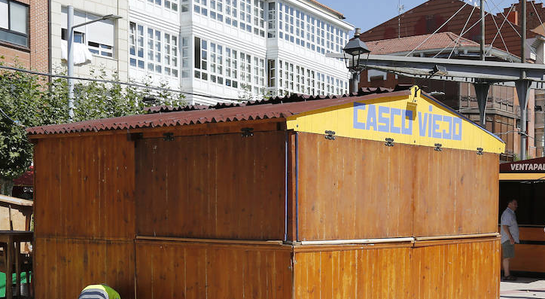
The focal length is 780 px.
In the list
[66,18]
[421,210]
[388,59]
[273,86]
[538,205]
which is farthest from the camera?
[273,86]

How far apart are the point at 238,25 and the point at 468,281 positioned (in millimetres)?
31126

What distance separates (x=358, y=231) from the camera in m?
8.70

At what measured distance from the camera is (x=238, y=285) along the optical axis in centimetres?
839

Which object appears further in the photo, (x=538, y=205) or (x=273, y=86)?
(x=273, y=86)

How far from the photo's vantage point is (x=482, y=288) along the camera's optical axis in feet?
34.5

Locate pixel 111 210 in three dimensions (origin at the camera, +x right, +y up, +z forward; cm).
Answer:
(-199, -76, 984)

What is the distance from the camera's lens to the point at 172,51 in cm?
3617

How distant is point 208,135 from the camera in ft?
29.0

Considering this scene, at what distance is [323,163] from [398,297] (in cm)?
206

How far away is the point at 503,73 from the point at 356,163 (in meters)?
21.5

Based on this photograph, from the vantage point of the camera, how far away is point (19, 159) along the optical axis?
2505 centimetres

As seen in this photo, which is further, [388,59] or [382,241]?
[388,59]

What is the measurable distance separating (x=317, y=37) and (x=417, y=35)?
22.3 metres

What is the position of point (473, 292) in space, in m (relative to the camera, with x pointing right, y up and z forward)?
(2.74, -1.95, 10.34)

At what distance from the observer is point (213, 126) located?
8.66 metres

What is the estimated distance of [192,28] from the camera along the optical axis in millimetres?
36134

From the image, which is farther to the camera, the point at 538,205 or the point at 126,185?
the point at 538,205

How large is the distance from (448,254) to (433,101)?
78.8 inches

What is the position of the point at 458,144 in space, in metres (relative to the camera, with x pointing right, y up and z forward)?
(2.49, 0.07, 10.23)

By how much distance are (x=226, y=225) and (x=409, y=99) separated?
276cm

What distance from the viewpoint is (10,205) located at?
12.5 metres

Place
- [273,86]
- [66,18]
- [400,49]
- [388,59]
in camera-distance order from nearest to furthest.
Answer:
[388,59] → [66,18] → [273,86] → [400,49]
